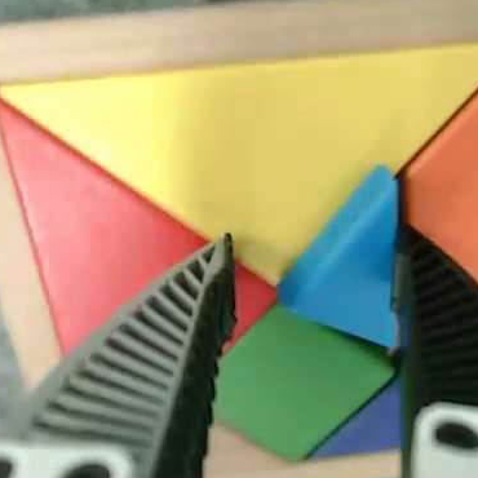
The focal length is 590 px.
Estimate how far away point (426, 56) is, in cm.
10.4
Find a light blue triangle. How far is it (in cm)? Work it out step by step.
Location: (342, 265)
Edge pixels: (299, 256), (395, 257)
Size in the image = √((395 − 299)² + (257 − 256)²) = 96 px
True size ≈ 1.9 cm
Depth = focal length × true size ÷ size in the image = 590 × 1.9 ÷ 96 = 11.7 cm
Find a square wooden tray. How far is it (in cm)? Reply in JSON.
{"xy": [260, 18], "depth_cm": 10.1}
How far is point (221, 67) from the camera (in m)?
0.104
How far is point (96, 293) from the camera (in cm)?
12.2
